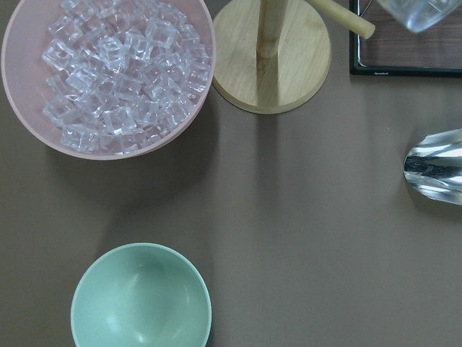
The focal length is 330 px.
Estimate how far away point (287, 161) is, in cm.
39.0
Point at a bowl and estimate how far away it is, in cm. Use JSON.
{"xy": [141, 296], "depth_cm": 37.5}
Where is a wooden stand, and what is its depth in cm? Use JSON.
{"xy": [273, 43], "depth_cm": 35.8}
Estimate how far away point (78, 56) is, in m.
0.354
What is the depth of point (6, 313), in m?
0.377
